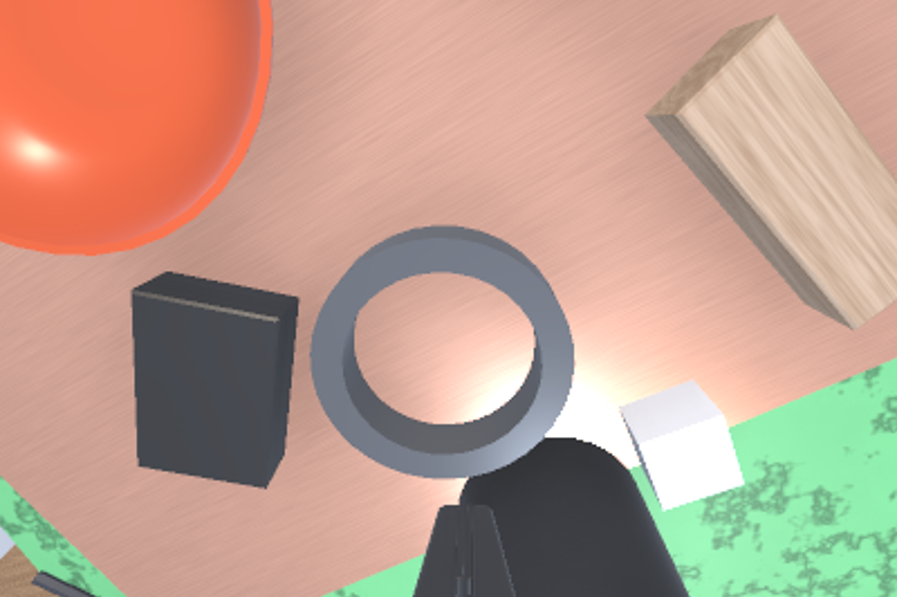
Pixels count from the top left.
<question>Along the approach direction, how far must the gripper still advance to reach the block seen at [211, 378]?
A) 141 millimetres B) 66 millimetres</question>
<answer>B</answer>
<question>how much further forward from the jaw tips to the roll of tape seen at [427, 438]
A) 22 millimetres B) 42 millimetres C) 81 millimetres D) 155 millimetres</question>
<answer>C</answer>
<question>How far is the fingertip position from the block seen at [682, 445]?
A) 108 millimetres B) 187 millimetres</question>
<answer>A</answer>
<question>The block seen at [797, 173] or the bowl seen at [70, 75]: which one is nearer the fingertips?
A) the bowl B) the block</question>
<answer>B</answer>
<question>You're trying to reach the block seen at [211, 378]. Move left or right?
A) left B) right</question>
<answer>A</answer>
